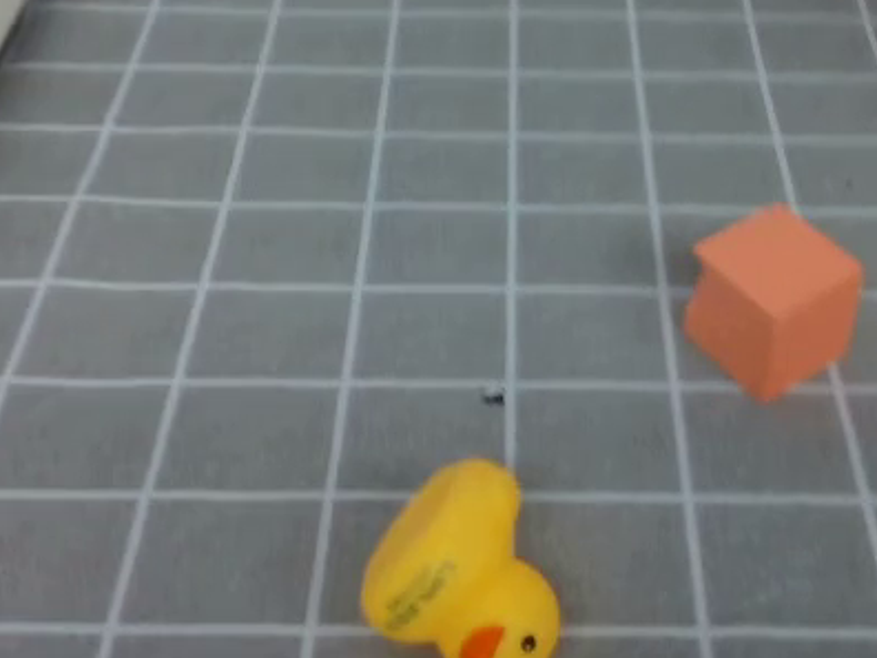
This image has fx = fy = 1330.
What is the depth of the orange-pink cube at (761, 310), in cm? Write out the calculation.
Actual span ≈ 5.1 cm
Opposite edges: (714, 360), (830, 238)
Span in the image = √((830 − 714)² + (360 − 238)²) = 168 px
Distance from the camera = focal length × actual span / span in the image = 1330 × 5.1 / 168 = 40.4 cm
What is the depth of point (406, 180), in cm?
48.0
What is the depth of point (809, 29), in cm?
56.6
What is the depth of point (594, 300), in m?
0.436
